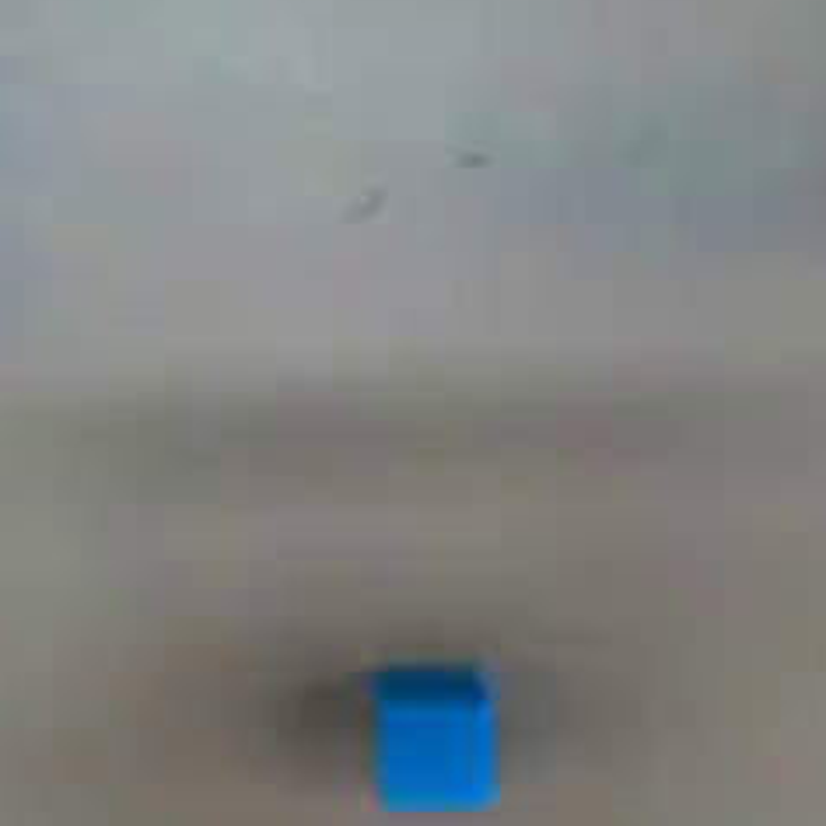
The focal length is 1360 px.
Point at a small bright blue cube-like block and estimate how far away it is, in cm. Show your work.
Position in the image: (432, 715)
Opposite edges: (434, 666), (434, 810)
Size in pixels = 810 - 666 = 144 px
Real size ≈ 4.8 cm
Distance from the camera = focal length × real size / size in pixels = 1360 × 4.8 / 144 = 45.3 cm
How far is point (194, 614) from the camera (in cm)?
44.3
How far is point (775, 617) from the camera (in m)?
0.457
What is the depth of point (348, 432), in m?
0.434
